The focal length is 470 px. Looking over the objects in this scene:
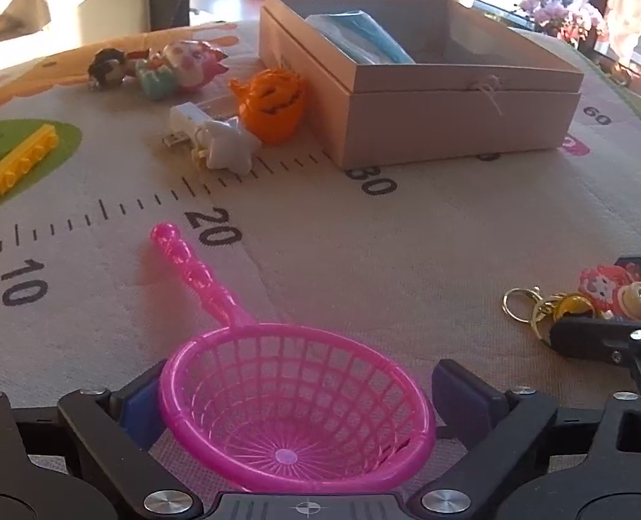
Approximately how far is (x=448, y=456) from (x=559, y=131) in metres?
0.280

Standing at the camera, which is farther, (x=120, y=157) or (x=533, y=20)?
(x=533, y=20)

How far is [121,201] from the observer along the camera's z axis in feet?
0.799

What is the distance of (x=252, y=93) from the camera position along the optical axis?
0.285 m

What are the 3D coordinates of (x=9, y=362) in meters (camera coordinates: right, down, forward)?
(-0.128, 0.043, 0.161)

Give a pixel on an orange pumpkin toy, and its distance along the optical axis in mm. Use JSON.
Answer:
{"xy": [271, 104], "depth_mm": 281}

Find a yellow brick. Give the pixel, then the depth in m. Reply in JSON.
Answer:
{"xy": [22, 157], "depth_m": 0.248}

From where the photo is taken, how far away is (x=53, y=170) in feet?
0.851

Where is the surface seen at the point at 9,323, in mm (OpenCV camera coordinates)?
(-137, 29, 174)

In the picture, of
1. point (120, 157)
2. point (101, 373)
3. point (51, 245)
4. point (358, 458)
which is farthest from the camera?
point (120, 157)

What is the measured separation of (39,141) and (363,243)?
215 mm

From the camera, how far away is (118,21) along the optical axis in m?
0.820

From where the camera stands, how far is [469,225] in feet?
0.844

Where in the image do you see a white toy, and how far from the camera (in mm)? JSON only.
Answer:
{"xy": [217, 141], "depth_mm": 256}

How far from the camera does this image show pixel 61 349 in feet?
0.562

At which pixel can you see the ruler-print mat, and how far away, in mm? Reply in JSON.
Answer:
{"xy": [369, 239], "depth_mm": 241}

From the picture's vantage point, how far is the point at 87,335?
0.178 m

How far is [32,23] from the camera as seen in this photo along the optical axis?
2.294ft

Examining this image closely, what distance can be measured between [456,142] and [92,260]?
22.9cm

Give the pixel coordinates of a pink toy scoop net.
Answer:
(293, 403)

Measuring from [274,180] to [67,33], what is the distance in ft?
2.550

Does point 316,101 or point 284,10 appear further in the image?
point 284,10

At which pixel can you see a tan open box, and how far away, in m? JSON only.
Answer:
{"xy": [432, 88], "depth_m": 0.261}
